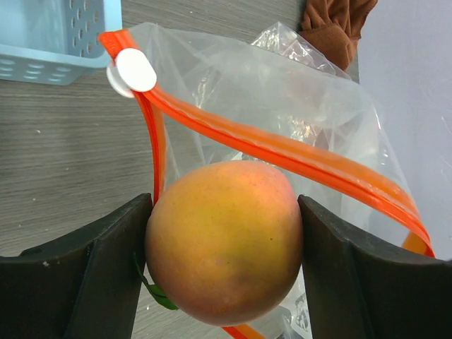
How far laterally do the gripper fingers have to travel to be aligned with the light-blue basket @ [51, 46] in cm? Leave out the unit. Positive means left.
13.7
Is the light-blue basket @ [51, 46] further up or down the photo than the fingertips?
up
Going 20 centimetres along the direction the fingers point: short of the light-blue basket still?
no
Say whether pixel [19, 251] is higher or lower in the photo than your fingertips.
lower
